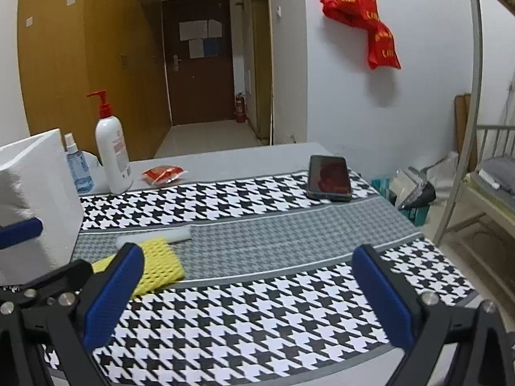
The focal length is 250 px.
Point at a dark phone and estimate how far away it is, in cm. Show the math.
Position in the image: (329, 177)
Edge pixels: (307, 177), (350, 180)
Size in pixels = √((350 - 307)² + (180 - 177)²) = 43 px
Physical size ≈ 7.8 cm
Distance = focal length × physical size / size in pixels = 250 × 7.8 / 43 = 45.3 cm
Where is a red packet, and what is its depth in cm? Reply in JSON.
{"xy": [163, 174], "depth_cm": 45.5}
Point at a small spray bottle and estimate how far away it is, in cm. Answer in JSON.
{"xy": [75, 165], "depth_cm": 43.5}
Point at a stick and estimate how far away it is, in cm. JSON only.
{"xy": [173, 235], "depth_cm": 31.5}
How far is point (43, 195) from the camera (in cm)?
23.7
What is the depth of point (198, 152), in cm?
277.7
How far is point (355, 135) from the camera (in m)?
1.46
